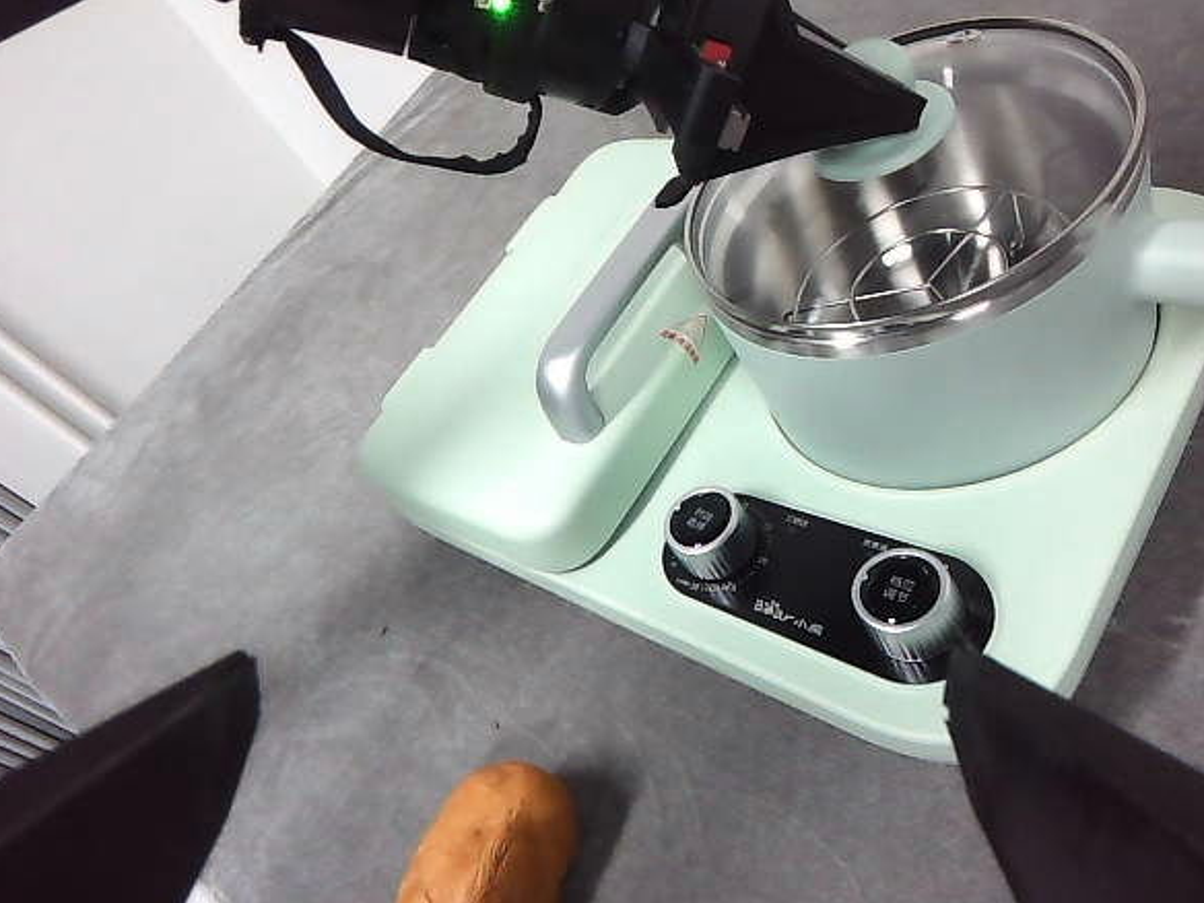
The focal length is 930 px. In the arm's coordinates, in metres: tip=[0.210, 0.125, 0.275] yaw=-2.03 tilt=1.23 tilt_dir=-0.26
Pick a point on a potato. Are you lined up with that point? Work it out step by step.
Potato: at (491, 858)
Going straight down, the gripper lands: below the image
Gap right in the image ≈ -0.155 m
Gap up in the image ≈ 0.081 m
Image right, in the arm's axes = (cos(yaw), sin(yaw)) = (cos(-2.03), sin(-2.03)) = (-0.443, -0.896)
Image up, in the arm's axes = (-sin(yaw), cos(yaw)) = (0.896, -0.443)
Move = gap right · image right + gap up · image up = -0.155 · (-0.443, -0.896) + 0.081 · (0.896, -0.443) = (0.141, 0.103) m
Goal = tip + move = (0.210, 0.125) + (0.141, 0.103) = (0.351, 0.228) m
Length of the move = √(0.141² + 0.103²) = 0.175 m
Lined up (within 0.02 m)? 0.175 ≥ 0.02, so no
